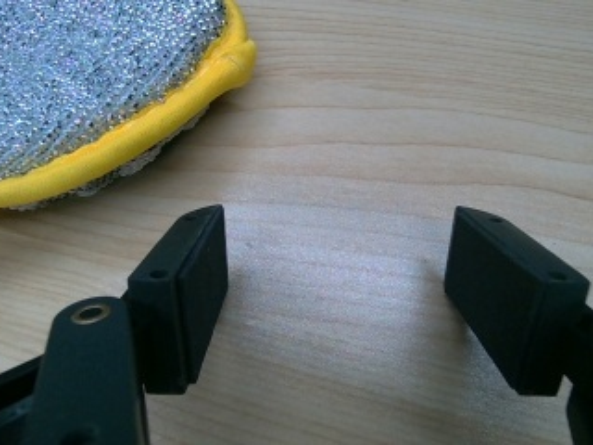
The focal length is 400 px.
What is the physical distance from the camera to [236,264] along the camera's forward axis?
0.439 ft

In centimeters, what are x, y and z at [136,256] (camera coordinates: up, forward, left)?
(-1.1, 13.6, 5.4)

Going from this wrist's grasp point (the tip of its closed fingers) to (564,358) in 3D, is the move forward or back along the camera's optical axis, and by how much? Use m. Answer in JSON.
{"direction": "back", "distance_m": 0.041}

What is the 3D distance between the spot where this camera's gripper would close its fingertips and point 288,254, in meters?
0.027

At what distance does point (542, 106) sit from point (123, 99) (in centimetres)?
16.1

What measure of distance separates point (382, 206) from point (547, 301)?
3.05 inches

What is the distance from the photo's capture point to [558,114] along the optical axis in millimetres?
161

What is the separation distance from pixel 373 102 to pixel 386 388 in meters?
0.110

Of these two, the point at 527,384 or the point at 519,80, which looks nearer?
the point at 527,384

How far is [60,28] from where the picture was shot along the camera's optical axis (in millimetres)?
151

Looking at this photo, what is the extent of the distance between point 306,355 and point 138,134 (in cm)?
8.6

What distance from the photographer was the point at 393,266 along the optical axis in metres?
0.132

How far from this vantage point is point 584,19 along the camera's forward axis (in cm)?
19.1

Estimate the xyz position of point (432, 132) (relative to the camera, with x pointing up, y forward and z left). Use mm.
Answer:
(36, 158, -54)

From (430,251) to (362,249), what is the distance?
0.075 ft

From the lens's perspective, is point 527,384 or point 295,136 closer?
point 527,384

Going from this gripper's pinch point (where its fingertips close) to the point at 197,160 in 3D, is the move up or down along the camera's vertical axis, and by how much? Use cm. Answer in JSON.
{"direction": "up", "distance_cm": 3.0}

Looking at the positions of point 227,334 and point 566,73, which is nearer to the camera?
point 227,334

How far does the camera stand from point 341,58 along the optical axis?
0.179 m

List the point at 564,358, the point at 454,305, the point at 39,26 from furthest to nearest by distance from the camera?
the point at 39,26 → the point at 454,305 → the point at 564,358

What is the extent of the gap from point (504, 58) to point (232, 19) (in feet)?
0.395

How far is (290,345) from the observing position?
0.396 feet

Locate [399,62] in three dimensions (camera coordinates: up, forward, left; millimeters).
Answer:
(71, 177, -46)

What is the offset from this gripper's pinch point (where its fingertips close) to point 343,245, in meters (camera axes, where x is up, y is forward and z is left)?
(-0.001, 0.024, -0.005)

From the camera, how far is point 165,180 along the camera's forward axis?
0.491 ft

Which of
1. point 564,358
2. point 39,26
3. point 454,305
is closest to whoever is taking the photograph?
point 564,358

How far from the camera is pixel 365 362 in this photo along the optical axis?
118mm
